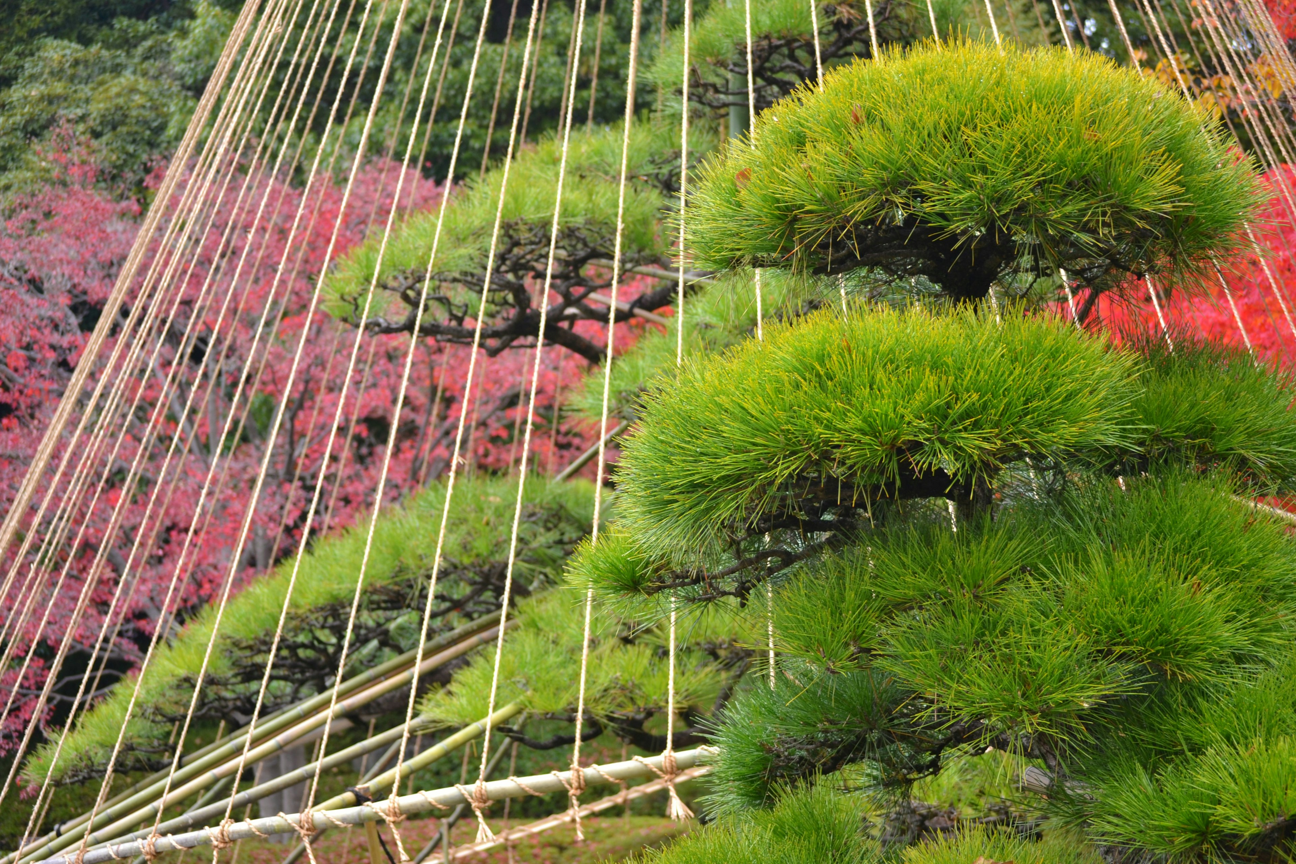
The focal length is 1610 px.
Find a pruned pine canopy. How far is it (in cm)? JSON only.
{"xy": [981, 174], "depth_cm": 298.5}
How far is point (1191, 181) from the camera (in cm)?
304.0
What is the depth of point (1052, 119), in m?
2.970
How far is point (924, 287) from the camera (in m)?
3.303
